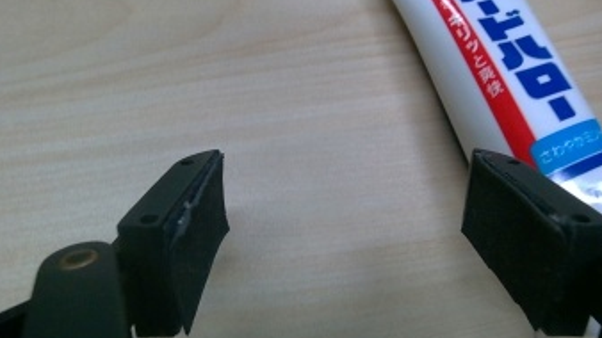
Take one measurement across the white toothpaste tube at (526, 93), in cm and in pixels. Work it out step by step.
Physical size: about 4.2 cm
Opposite edges: (458, 134), (567, 70)
Size in pixels = sqrt((567 - 458)^2 + (134 - 70)^2) = 126 px
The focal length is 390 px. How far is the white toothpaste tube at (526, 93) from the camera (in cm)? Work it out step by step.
Depth = focal length * physical size / size in pixels = 390 * 4.2 / 126 = 13.0 cm
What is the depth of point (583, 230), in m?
0.065
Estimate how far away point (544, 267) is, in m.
0.072
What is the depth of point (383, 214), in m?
0.137
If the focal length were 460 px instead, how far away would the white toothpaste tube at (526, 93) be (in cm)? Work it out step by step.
Depth = focal length * physical size / size in pixels = 460 * 4.2 / 126 = 15.3 cm
